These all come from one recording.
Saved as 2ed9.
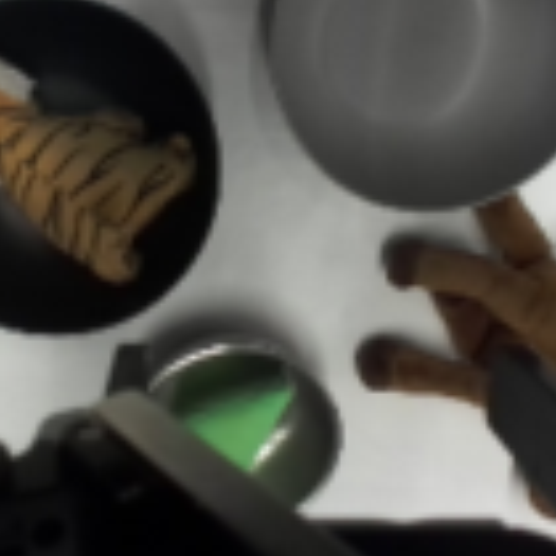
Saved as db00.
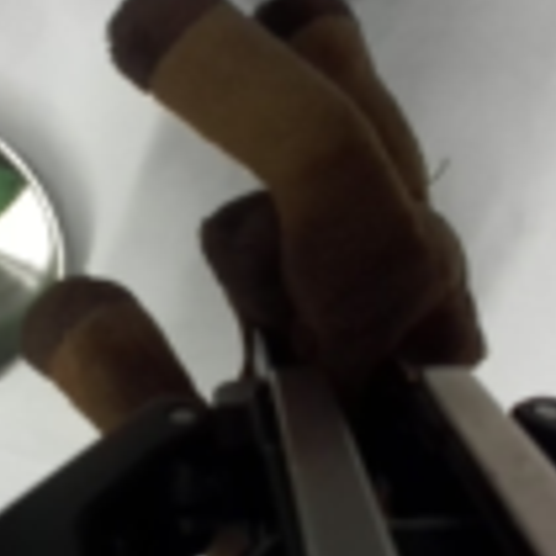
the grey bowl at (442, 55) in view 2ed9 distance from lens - 390 mm
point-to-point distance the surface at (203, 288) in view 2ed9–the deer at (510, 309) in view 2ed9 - 183 mm
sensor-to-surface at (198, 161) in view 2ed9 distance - 346 mm
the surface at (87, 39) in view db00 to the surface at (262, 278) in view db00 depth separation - 159 mm
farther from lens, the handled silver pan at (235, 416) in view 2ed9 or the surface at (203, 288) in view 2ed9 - the surface at (203, 288) in view 2ed9
